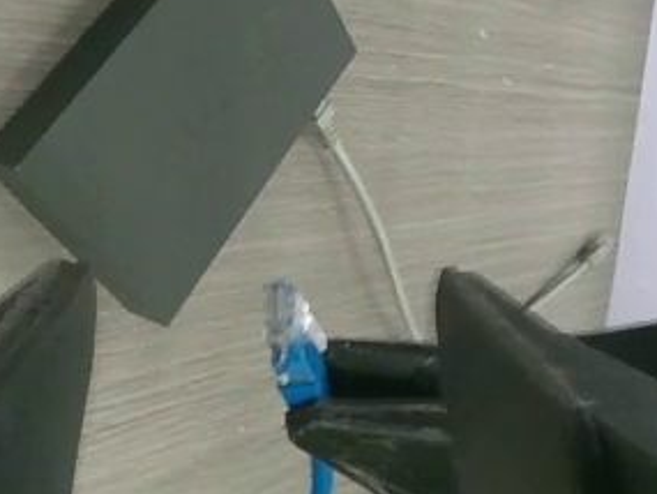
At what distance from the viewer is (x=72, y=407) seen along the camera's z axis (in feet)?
0.427

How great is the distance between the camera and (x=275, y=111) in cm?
38.5

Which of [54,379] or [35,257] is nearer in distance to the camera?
[54,379]

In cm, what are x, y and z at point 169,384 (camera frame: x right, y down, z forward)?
(-7.1, 6.0, 40.6)

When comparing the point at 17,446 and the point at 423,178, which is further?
the point at 423,178

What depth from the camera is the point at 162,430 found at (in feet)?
1.339

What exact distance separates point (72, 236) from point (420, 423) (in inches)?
6.61

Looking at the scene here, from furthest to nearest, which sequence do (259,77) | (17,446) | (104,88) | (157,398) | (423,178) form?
(423,178)
(157,398)
(259,77)
(104,88)
(17,446)

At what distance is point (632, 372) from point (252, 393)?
36.7cm

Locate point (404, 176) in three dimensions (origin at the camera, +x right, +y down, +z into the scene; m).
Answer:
(0.043, -0.041, 0.520)

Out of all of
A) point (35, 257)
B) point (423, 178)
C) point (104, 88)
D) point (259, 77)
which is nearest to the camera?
point (104, 88)

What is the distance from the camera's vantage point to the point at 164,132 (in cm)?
33.9

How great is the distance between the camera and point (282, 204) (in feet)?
1.445

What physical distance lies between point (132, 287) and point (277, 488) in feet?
0.608

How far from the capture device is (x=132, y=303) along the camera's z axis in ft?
1.171

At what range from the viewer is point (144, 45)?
32.1 cm

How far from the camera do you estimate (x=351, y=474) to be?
217 mm

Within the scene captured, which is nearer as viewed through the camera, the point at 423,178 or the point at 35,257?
the point at 35,257

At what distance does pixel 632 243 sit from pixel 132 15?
606 millimetres

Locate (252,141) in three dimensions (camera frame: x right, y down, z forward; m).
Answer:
(-0.032, -0.044, 0.378)

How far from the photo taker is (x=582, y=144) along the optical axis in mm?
703

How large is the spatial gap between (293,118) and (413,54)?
0.437 feet

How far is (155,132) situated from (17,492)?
0.244 meters
